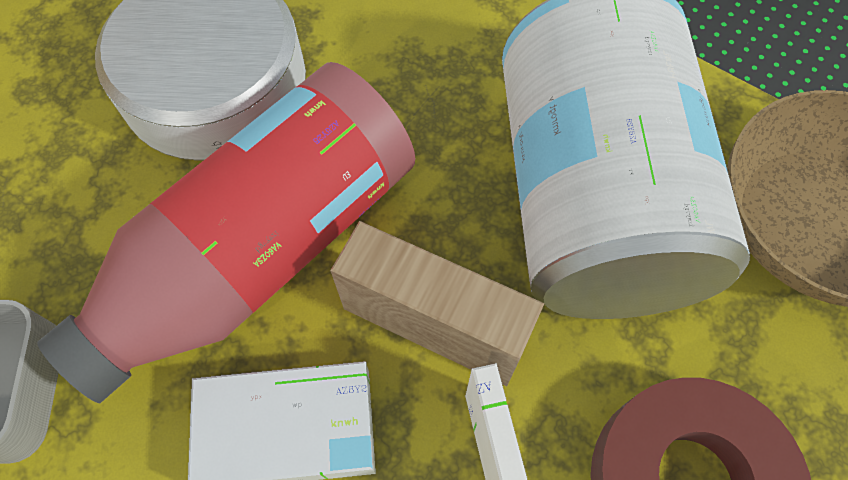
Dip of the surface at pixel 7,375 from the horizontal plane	0 degrees
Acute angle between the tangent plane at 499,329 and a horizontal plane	0 degrees
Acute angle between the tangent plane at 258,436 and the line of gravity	90 degrees
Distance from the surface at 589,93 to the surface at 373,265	94 mm
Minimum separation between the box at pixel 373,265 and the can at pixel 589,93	5 mm
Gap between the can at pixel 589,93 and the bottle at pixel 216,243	39 mm
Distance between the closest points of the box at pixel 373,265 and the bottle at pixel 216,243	10 mm
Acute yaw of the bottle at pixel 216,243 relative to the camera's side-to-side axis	46 degrees
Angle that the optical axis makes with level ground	66 degrees
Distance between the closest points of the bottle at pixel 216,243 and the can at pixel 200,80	9 mm
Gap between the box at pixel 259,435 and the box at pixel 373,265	18 mm
